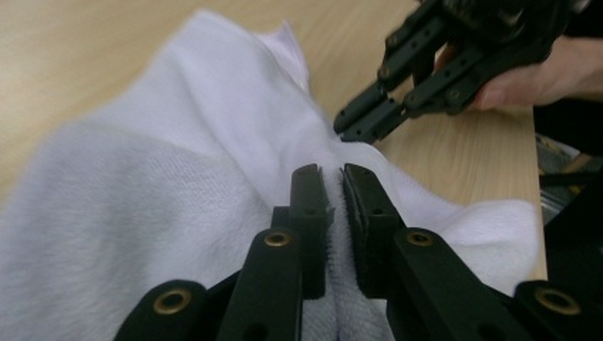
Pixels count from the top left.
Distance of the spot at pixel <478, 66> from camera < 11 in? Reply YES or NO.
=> YES
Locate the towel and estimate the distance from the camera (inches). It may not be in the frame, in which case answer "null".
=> <177, 164>, 6.4 in
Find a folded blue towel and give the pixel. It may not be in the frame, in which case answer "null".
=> null
